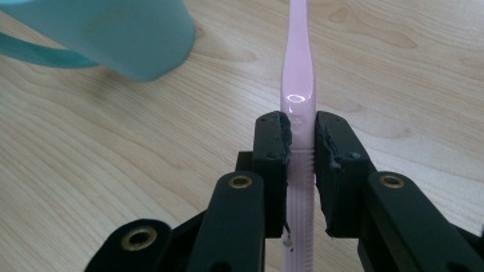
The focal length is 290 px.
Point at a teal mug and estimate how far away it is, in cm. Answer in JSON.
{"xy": [99, 15], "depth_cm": 14.8}
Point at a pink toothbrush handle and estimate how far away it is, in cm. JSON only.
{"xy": [298, 82], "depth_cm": 9.5}
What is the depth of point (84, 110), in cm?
22.8
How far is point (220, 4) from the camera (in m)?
0.236
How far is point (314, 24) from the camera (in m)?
0.216
